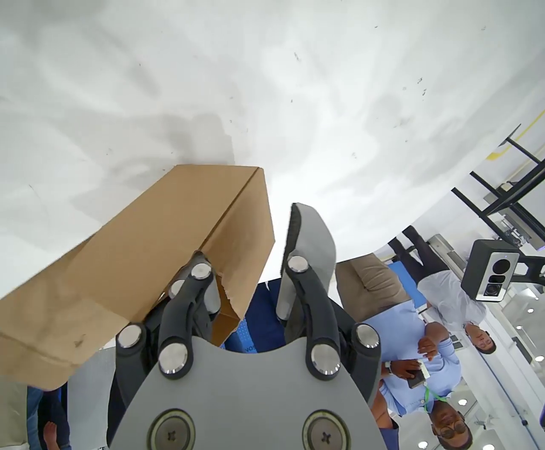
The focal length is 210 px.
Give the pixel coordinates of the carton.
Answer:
(140, 263)

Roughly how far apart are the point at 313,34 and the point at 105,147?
0.167 m

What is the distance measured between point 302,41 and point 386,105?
12.3 cm

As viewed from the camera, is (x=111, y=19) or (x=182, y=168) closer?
(x=111, y=19)

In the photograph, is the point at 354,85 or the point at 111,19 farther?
the point at 354,85

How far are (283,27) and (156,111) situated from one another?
0.101 metres

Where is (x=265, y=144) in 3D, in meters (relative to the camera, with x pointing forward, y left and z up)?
(0.191, -0.004, 0.071)

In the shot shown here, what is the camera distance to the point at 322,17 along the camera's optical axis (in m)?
0.126

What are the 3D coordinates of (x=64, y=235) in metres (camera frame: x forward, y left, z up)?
(0.189, 0.185, -0.014)

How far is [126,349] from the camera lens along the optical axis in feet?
0.218

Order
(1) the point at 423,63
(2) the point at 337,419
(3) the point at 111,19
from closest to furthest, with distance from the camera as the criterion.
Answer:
(2) the point at 337,419 → (3) the point at 111,19 → (1) the point at 423,63

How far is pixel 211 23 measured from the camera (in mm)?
112

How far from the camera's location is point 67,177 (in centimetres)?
15.0

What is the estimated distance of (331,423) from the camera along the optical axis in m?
0.047

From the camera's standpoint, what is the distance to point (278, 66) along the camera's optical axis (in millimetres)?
142

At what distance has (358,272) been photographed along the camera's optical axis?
119.9cm

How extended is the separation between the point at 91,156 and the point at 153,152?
41mm

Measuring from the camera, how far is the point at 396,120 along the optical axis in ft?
0.732
